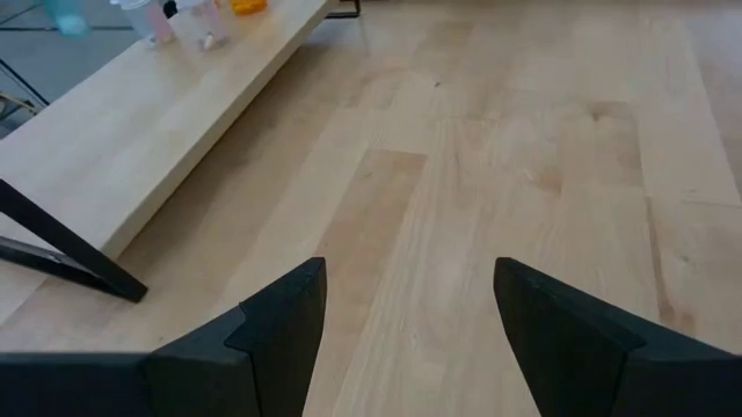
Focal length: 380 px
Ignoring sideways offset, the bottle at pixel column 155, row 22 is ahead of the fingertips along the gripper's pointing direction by 32 centimeters.
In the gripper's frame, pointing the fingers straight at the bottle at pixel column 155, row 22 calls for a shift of 23 centimeters left and 11 centimeters up.
